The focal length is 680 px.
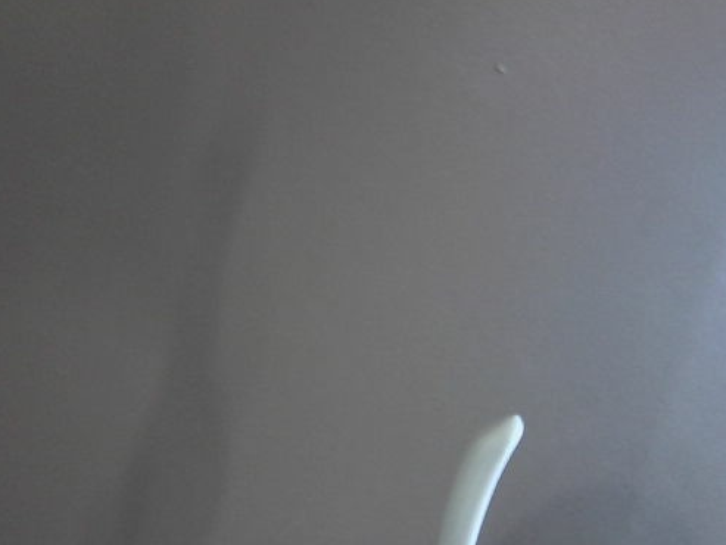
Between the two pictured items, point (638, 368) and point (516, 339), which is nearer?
point (516, 339)

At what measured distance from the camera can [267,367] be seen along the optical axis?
0.26 m

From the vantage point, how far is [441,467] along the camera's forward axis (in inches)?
10.88

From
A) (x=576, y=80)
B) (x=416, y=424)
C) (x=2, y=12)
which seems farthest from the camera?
(x=576, y=80)

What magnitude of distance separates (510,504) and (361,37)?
20.0 centimetres

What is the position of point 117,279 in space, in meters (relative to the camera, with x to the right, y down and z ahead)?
(-0.084, 0.002, 0.239)

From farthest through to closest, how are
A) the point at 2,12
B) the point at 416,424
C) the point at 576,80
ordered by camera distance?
the point at 576,80 → the point at 416,424 → the point at 2,12

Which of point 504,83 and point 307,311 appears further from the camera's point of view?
point 504,83

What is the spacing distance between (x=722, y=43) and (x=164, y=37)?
0.25m

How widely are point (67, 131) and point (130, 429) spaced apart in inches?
4.06

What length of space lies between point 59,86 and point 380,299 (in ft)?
0.44

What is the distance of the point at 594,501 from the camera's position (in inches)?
11.81

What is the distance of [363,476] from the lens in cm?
26.6

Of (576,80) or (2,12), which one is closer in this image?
(2,12)

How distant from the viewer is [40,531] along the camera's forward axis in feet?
0.76

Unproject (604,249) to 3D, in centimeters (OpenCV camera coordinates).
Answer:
(10.7, -1.0, 30.1)

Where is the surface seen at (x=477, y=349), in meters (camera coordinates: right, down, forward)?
(0.048, 0.032, 0.281)

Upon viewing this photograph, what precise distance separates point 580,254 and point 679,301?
59mm

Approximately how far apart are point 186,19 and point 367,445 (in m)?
0.17

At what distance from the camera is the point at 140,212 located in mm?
241

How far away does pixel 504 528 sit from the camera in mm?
286

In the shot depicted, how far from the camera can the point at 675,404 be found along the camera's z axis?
314 mm

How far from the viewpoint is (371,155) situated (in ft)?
0.88
